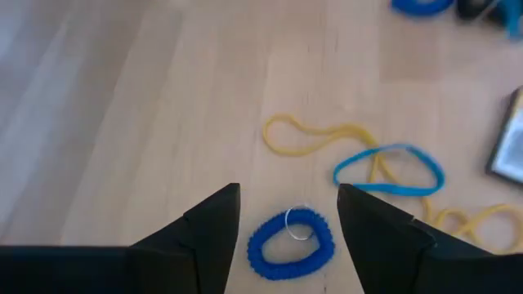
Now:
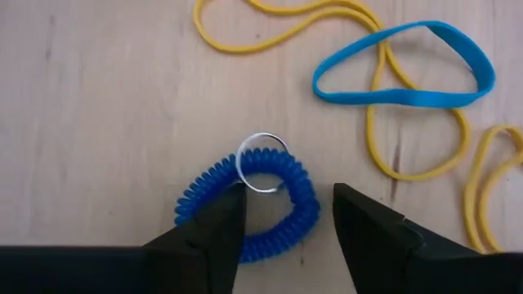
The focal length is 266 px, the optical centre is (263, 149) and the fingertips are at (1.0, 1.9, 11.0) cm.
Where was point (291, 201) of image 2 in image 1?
[318, 242]
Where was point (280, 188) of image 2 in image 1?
[311, 236]
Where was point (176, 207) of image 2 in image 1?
[247, 249]
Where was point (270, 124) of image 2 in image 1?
[306, 198]
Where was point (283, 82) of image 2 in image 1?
[313, 174]
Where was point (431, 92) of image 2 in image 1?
[407, 187]
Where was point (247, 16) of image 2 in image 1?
[294, 133]
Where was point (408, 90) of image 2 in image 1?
[394, 184]
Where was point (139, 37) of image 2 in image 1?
[228, 140]
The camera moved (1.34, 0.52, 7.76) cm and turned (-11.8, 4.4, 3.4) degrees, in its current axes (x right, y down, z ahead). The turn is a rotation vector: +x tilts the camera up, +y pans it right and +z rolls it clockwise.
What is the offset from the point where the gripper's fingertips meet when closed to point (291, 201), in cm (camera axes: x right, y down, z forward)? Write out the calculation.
Same point in image 1: (318, 242)
Lens distortion: small, but the parallax is too slight for a reliable depth
Depth by eye ≈ 10.9 cm
Right of the camera = (x - centre x) * depth / focal length = (291 - 263) * 10.9 / 266 = 1.1 cm
Down from the camera = (y - centre y) * depth / focal length = (201 - 149) * 10.9 / 266 = 2.1 cm
Offset = (right, down, depth) - fingertips = (1.1, 2.1, 10.9) - (1.0, 1.9, 11.0) = (0.1, 0.2, -0.1) cm
Between the fingers? yes
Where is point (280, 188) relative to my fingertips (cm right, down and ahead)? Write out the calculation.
Same point in image 1: (311, 236)
Lens distortion: small
Without the rotation = (311, 236) rotated by (11.8, -4.4, -3.4) degrees = (292, 176)
Shift in x = 292 - 280 = 12 px
Pixels from centre = 292 - 263 = 29 px
Depth = (focal length * move right - pixels from centre * move ahead) / shift = (266 * 1.34 - 29 * 7.76) / 12 = (356.44 - 225.04) / 12 = 131.4 / 12 = 11.0 cm
Right of the camera = (x - centre x) * depth / focal length = (280 - 263) * 11.0 / 266 = 0.7 cm
Down from the camera = (y - centre y) * depth / focal length = (188 - 149) * 11.0 / 266 = 1.6 cm
Offset = (right, down, depth) - fingertips = (0.7, 1.6, 11.0) - (1.0, 1.9, 11.0) = (-0.3, -0.3, 0.0) cm
Between the fingers? yes
